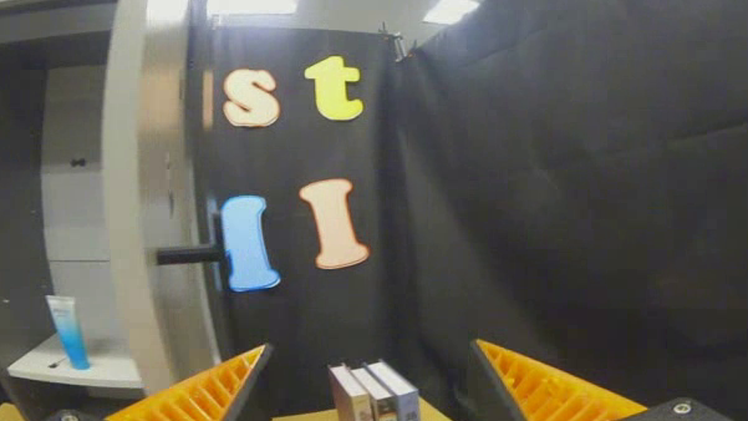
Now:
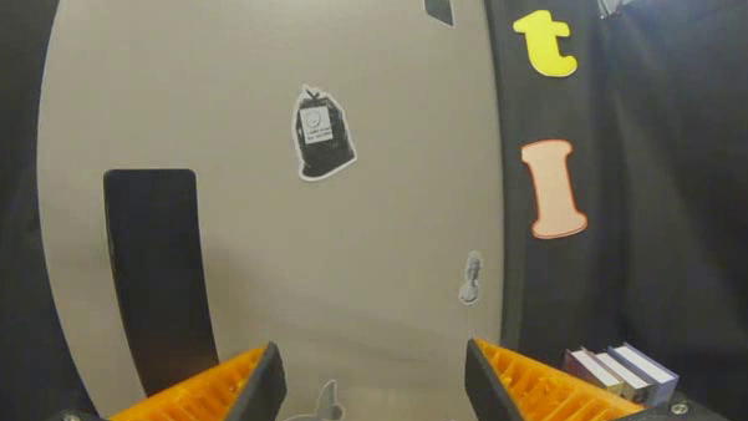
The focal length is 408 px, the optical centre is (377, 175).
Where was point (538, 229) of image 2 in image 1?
[321, 261]
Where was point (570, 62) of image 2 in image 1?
[356, 106]
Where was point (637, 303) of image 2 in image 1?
[431, 323]
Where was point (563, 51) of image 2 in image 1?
[350, 95]
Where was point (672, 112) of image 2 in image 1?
[450, 147]
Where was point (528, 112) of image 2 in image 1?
[308, 155]
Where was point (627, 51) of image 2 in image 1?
[415, 92]
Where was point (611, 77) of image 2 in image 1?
[398, 117]
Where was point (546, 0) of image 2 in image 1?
[343, 46]
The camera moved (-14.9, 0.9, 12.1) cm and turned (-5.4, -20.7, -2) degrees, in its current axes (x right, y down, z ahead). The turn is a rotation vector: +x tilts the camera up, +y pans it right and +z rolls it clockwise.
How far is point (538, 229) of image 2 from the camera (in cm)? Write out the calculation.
Same point in image 1: (321, 261)
Lens distortion: too large to triangulate
Depth ≈ 86.9 cm
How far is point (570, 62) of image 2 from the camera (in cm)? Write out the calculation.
Same point in image 1: (356, 106)
Lens distortion: too large to triangulate
Depth ≈ 92.1 cm
